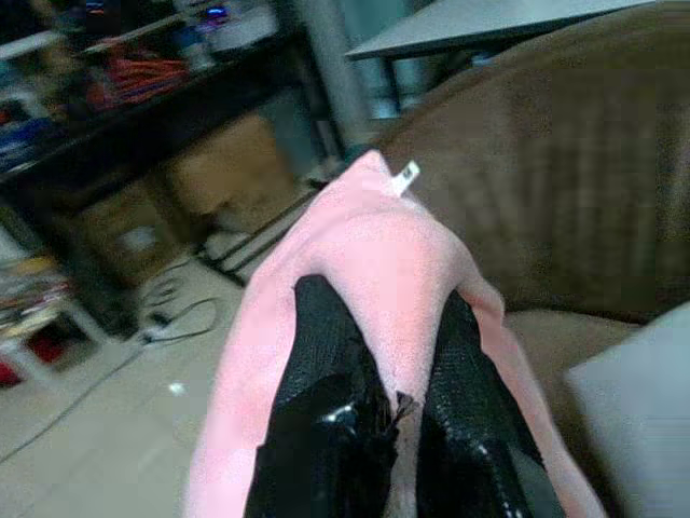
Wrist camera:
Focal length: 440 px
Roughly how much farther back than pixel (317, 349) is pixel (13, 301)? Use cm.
126.7 cm.
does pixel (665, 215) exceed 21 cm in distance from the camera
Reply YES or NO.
YES.
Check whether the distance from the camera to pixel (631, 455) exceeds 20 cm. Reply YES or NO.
YES.
